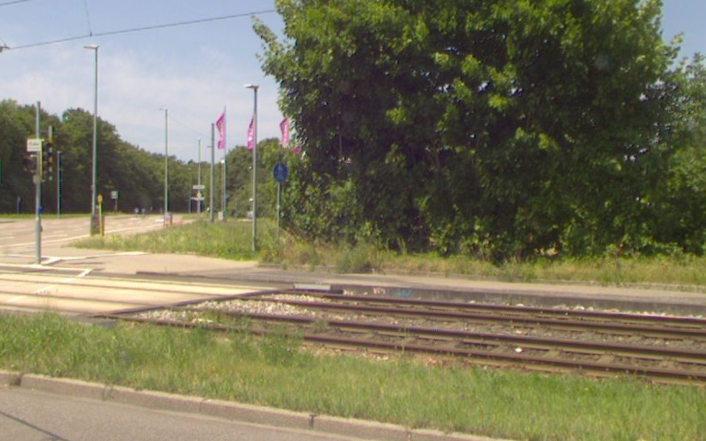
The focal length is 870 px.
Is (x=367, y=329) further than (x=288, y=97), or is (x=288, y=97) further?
(x=288, y=97)

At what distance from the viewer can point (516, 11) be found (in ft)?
70.0

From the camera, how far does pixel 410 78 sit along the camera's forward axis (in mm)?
24412

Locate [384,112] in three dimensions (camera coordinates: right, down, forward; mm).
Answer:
(849, -2979, 25001)

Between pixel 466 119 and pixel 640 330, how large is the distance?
11610 millimetres

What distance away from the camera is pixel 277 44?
2658 centimetres

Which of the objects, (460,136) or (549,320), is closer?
(549,320)

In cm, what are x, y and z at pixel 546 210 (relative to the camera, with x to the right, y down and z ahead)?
(505, -27, 2347)

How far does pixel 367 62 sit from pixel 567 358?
14253 millimetres

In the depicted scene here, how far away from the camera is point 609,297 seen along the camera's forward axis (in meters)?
17.8

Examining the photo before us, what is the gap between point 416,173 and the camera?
25145 mm

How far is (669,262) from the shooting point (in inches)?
852

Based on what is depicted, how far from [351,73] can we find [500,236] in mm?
5904

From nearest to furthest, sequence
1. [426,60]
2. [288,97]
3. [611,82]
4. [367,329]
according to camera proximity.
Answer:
[367,329]
[611,82]
[426,60]
[288,97]

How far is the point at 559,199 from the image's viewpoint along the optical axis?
23266 millimetres

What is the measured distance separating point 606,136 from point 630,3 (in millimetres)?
3278

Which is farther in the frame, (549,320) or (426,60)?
(426,60)

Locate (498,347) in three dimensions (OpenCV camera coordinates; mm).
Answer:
(1910, 1617, 11837)

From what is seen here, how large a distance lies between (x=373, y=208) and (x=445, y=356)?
15.2m

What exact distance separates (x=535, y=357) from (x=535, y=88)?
14193 mm

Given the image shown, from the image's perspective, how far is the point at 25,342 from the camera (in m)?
8.72

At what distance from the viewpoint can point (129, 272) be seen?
70.4 ft

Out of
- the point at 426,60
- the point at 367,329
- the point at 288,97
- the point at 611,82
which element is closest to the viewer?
the point at 367,329
